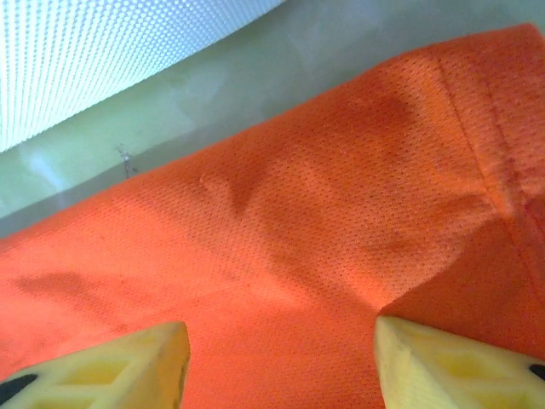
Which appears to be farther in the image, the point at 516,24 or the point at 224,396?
the point at 224,396

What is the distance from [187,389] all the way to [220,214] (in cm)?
7.5

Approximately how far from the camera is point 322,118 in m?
0.09

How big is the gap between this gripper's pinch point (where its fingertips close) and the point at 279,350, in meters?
0.02

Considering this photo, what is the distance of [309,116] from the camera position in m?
0.09

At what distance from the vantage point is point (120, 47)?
0.247 ft

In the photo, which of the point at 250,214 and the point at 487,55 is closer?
the point at 487,55

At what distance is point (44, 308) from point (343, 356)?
11.9cm

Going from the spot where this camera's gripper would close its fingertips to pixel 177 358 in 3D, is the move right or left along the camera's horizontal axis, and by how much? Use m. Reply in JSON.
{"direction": "left", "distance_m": 0.027}

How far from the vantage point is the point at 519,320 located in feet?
0.28

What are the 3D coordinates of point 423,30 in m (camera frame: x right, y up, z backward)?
(0.037, 0.044, -0.082)

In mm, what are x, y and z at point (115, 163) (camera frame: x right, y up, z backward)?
(-56, 15, -116)

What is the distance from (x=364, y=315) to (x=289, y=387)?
4.0cm

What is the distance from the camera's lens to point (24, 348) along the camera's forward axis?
14.4 cm

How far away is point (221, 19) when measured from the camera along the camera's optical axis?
3.22 inches

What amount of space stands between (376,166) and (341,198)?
0.01 m

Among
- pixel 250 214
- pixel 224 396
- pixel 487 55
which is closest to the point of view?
pixel 487 55

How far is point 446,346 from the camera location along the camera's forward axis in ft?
0.24

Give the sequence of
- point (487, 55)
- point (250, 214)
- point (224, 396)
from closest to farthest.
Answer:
1. point (487, 55)
2. point (250, 214)
3. point (224, 396)

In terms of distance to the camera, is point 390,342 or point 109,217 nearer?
point 390,342

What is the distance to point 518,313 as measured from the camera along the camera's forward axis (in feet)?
0.28

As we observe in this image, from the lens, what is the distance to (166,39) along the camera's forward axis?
0.265 feet

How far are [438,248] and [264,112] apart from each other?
6.1 centimetres

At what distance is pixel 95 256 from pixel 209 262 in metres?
0.04

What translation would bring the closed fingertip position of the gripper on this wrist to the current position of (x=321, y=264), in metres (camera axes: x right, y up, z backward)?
(0.012, 0.019, -0.003)

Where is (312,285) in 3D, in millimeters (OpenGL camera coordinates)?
(11, -24, -99)

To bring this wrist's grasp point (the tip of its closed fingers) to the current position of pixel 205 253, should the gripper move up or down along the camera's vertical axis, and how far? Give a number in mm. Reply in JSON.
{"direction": "up", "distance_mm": 21}
